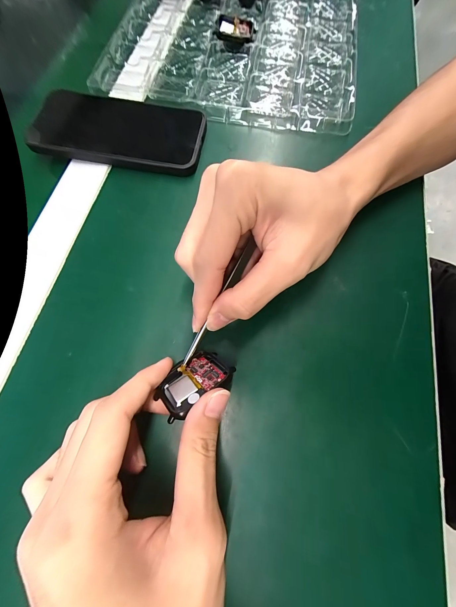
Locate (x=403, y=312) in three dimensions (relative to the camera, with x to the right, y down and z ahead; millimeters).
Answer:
(137, 7, 183)

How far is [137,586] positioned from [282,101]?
0.379 meters

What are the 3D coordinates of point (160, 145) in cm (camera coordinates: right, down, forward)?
(-6.5, -15.3, 22.6)

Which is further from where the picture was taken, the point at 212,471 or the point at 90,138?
the point at 90,138

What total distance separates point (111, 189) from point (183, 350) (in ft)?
0.560

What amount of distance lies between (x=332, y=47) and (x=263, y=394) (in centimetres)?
40.8

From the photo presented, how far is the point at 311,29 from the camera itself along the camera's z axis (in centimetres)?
29.3

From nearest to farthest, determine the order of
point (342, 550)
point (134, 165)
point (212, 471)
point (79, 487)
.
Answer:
point (79, 487), point (212, 471), point (342, 550), point (134, 165)

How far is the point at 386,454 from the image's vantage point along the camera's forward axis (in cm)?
15.3

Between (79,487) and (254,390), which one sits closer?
(79,487)

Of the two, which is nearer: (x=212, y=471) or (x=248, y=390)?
(x=212, y=471)

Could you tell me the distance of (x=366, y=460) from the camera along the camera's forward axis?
15.1 cm

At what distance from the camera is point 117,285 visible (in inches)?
7.47

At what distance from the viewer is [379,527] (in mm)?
141

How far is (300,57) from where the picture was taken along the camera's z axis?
0.273 m

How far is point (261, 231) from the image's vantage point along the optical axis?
0.137 metres

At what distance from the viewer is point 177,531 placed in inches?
4.01

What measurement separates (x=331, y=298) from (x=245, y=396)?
0.101 metres

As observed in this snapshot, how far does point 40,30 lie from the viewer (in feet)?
1.817

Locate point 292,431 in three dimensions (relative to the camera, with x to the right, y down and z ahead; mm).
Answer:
(43, 86, 157)

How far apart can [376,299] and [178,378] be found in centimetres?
16.5

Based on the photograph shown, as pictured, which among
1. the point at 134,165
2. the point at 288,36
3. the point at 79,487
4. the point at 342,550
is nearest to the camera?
the point at 79,487
